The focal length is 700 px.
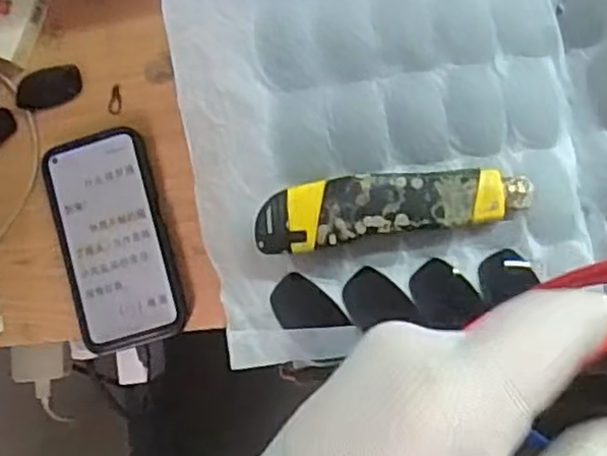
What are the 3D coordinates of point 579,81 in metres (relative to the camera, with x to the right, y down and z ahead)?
(0.169, -0.090, 0.426)

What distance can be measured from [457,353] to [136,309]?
15.73 inches

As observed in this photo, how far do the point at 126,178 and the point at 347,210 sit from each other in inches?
8.59

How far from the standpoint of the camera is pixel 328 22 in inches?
16.79

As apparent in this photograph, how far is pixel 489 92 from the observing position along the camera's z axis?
16.52 inches

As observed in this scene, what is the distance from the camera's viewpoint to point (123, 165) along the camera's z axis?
547 mm

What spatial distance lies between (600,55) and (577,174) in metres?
0.072

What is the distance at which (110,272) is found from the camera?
21.48 inches

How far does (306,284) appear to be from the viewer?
423 millimetres

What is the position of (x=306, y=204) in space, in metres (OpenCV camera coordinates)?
(0.002, -0.014, 0.403)

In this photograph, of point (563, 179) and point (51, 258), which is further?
point (51, 258)

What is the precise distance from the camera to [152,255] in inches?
21.18

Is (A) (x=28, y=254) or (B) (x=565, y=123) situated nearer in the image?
(B) (x=565, y=123)

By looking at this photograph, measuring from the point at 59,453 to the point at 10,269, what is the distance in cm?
39.9

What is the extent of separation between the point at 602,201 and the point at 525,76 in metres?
0.088

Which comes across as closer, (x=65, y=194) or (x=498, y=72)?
(x=498, y=72)

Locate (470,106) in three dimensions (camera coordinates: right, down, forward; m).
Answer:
(0.100, -0.073, 0.420)

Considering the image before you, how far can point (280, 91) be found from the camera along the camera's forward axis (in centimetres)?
42.1

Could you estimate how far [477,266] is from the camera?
1.347ft

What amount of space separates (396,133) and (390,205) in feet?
0.164

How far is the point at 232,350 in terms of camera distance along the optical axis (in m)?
0.421
